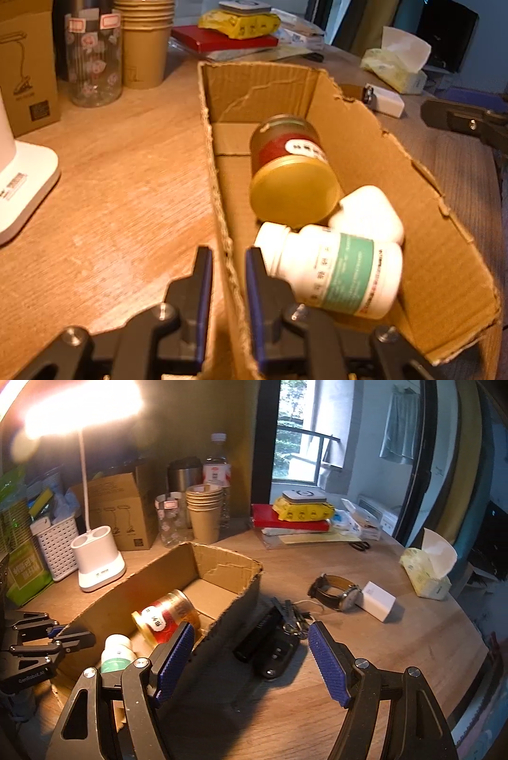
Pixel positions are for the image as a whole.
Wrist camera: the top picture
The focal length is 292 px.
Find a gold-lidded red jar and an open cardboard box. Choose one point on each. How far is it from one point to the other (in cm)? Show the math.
Gold-lidded red jar: at (292, 166), depth ~ 15.8 cm
Open cardboard box: at (394, 161), depth ~ 17.2 cm
Difference across the image ~ 7.7 cm
Depth difference = 17.2 - 15.8 = 1.4 cm
Total distance = sqrt(difference across the image**2 + depth difference**2) = sqrt(7.7**2 + 1.4**2) = 7.8 cm
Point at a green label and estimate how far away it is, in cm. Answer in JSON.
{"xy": [331, 268], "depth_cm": 12.6}
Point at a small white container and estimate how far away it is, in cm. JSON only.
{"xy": [370, 213], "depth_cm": 16.5}
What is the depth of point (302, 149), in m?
0.167
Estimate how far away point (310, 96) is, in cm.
28.0
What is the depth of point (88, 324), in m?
0.129
